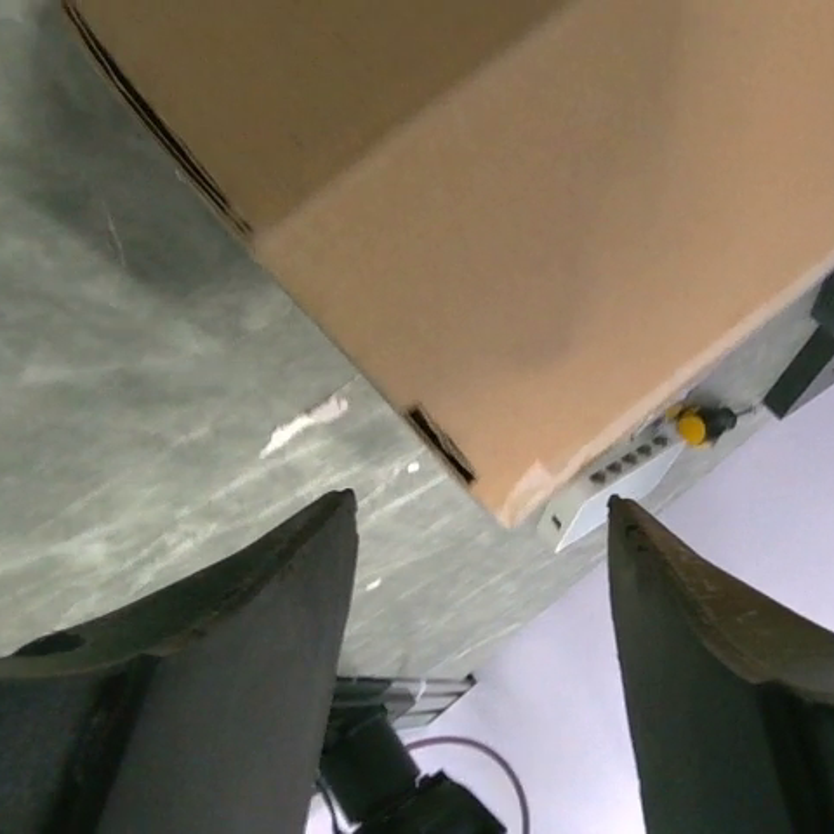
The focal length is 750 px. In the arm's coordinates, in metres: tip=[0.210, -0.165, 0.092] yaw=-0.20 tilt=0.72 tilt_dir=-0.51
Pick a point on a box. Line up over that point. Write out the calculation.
Box: at (541, 186)
Where the gripper would land: (420, 440)
Error right in the picture ≈ 0.030 m
Error up in the picture ≈ 0.051 m
Picture right, in the arm's axes = (cos(yaw), sin(yaw)) = (cos(-0.20), sin(-0.20)) = (0.980, -0.199)
Picture up, in the arm's axes = (-sin(yaw), cos(yaw)) = (0.199, 0.980)
Move = error right · picture right + error up · picture up = 0.030 · (0.980, -0.199) + 0.051 · (0.199, 0.980) = (0.040, 0.044) m
Target = tip + move = (0.210, -0.165) + (0.040, 0.044) = (0.250, -0.121) m
Length of the move = √(0.040² + 0.044²) = 0.059 m
Lined up already (within 0.02 m)? 0.059 ≥ 0.02, so no
